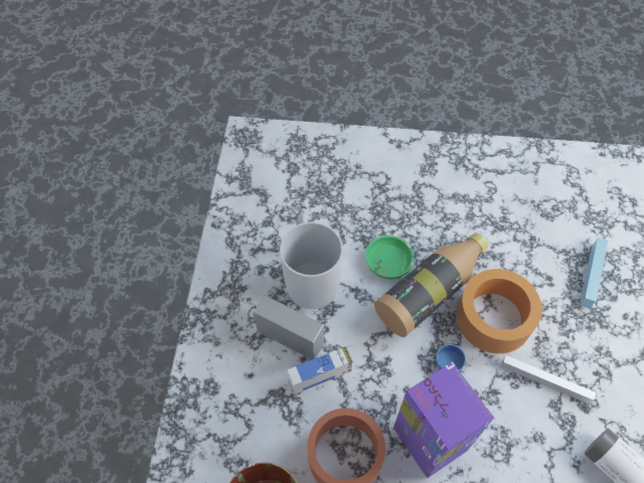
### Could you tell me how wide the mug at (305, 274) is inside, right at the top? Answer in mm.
78

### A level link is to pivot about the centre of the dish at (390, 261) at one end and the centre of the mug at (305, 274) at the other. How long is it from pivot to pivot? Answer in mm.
120

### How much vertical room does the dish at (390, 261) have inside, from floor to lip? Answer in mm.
13

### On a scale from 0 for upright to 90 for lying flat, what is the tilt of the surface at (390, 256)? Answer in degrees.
90

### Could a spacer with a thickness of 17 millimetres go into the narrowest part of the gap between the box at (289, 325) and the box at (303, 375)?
No.

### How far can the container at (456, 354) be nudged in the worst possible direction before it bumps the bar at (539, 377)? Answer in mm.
50

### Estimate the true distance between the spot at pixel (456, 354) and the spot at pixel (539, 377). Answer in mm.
111

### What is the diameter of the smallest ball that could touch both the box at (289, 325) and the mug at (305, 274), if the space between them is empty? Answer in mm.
30

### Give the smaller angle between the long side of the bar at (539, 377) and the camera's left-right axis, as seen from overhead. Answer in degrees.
25

